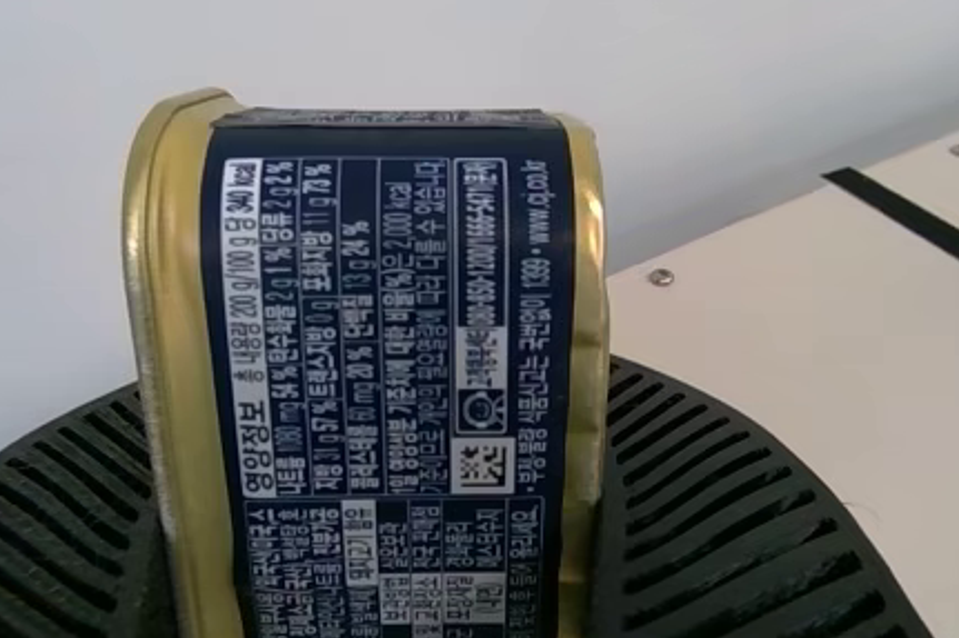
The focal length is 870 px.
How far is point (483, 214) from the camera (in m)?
0.09
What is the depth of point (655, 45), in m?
0.49
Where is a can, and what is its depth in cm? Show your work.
Location: (390, 485)
Edges: (152, 456), (601, 436)
Size in the image = √((601 − 152)² + (456 − 436)²) = 449 px
Real size ≈ 4.8 cm
Depth = focal length × real size ÷ size in the image = 870 × 4.8 ÷ 449 = 9.3 cm
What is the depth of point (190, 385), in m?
0.09
